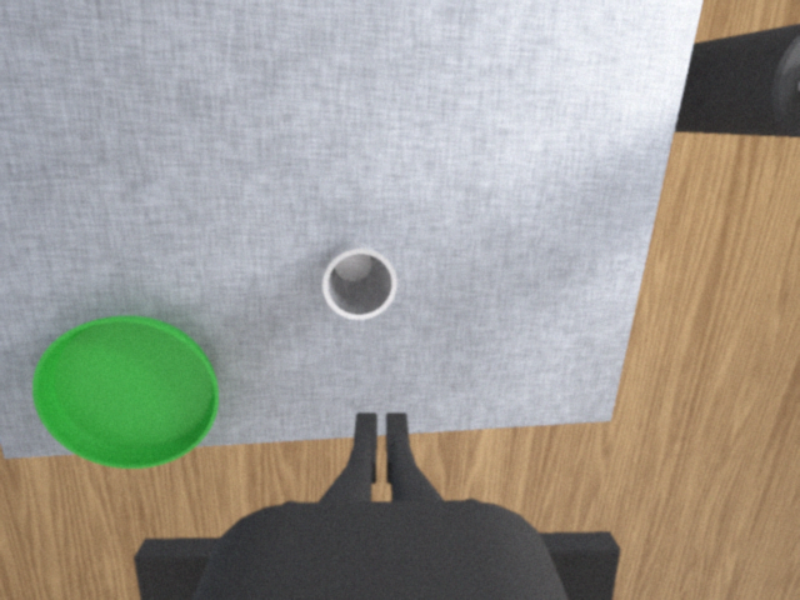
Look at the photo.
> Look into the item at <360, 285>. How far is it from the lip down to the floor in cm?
5.5
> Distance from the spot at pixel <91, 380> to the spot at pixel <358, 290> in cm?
22.1
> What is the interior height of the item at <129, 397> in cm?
1.7
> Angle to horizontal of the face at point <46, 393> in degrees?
74
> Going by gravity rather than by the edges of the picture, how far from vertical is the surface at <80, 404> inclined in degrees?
90
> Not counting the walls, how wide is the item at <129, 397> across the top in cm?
12.6
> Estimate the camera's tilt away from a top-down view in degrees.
22
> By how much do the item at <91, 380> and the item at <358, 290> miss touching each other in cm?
11.2
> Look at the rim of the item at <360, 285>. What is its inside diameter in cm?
4.5
